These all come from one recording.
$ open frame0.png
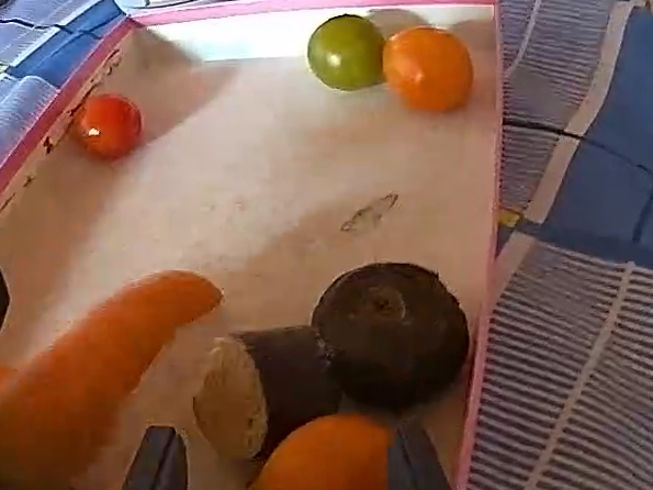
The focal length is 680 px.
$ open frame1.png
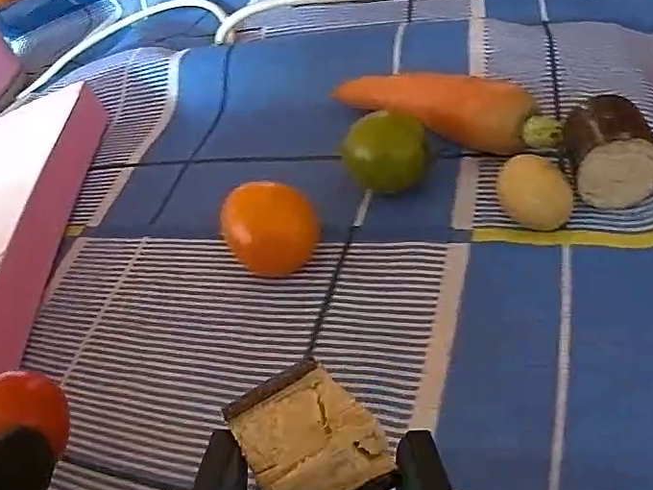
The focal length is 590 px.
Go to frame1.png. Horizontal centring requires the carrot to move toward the left.
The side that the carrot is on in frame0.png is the left.
